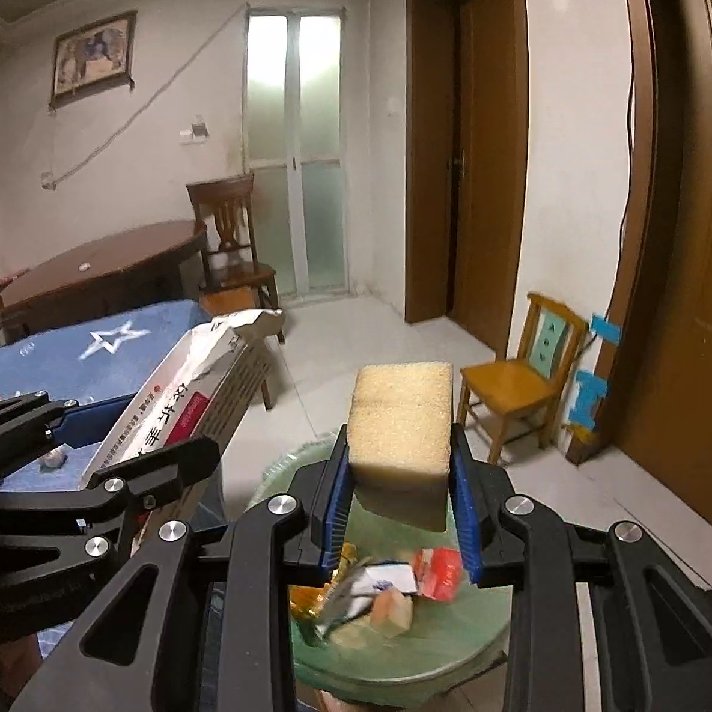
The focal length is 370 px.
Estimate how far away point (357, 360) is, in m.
1.907
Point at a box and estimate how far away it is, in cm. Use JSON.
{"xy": [192, 400], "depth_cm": 14.0}
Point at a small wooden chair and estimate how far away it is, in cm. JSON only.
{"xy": [523, 382], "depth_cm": 121.1}
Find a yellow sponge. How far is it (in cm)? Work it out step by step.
Pixel: (402, 424)
Edge pixels: (348, 442), (450, 447)
Size in the image = √((450 − 348)² + (447 − 442)²) = 102 px
True size ≈ 3.0 cm
Depth = focal length × true size / size in the image = 370 × 3.0 / 102 = 10.9 cm
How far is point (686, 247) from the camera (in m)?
0.850
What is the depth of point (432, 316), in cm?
234.4
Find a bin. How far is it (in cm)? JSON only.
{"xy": [462, 634], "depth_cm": 21.8}
